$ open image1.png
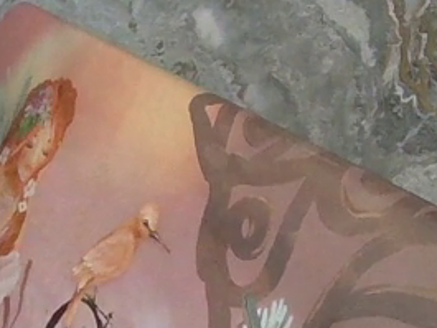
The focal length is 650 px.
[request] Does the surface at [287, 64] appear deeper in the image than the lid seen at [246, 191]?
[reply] yes
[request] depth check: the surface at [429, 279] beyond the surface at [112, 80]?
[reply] no
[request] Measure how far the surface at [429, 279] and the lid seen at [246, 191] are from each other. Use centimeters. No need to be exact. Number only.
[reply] 4
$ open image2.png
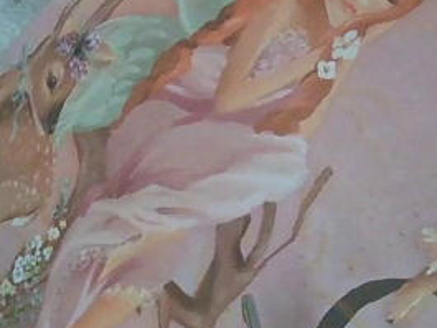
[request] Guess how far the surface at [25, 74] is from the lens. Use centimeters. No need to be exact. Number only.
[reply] 18
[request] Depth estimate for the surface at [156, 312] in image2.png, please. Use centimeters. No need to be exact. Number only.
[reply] 12
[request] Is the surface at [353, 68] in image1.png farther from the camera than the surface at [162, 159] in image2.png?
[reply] yes
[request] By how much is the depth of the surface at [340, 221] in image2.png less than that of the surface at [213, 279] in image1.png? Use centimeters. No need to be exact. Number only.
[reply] 2
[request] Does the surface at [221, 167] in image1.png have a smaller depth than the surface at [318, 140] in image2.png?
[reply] no
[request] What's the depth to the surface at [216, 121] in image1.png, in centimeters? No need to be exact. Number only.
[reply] 14
